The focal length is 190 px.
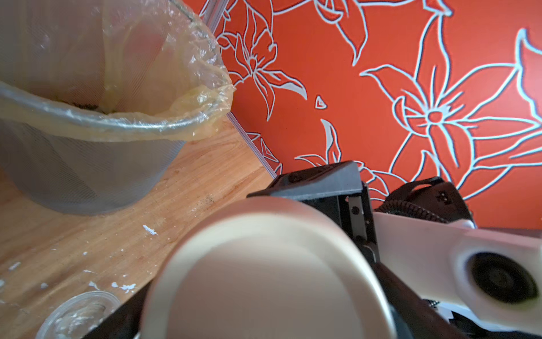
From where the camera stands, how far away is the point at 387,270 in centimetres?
8.6

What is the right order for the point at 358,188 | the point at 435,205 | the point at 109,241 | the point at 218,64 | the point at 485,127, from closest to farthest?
the point at 358,188, the point at 435,205, the point at 218,64, the point at 109,241, the point at 485,127

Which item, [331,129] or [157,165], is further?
[331,129]

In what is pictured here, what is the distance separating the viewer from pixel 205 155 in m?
0.543

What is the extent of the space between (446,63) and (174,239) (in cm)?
68.2

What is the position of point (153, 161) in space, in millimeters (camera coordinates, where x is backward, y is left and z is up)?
(-269, 163, 11)

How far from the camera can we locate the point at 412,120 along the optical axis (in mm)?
482

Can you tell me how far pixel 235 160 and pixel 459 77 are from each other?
0.583 m

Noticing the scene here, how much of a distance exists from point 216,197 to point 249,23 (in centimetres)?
51.3

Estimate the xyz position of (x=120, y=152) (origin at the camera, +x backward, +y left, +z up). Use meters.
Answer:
(-0.217, 0.168, 0.018)

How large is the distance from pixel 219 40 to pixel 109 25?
45.9 centimetres

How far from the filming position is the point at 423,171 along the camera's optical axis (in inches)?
20.29

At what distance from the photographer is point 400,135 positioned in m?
0.509

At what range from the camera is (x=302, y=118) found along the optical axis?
62.8cm

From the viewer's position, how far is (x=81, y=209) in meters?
0.317

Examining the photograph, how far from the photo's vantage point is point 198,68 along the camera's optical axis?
10.48 inches

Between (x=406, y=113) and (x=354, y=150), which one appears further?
(x=354, y=150)

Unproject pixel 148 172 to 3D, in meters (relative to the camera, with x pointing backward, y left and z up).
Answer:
(-0.294, 0.186, -0.004)

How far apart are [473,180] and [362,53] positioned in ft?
1.325

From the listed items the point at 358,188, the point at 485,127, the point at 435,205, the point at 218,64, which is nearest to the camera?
the point at 358,188

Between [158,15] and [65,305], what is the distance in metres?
0.416

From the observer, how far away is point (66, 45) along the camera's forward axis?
0.287 m

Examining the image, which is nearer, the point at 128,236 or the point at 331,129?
the point at 128,236
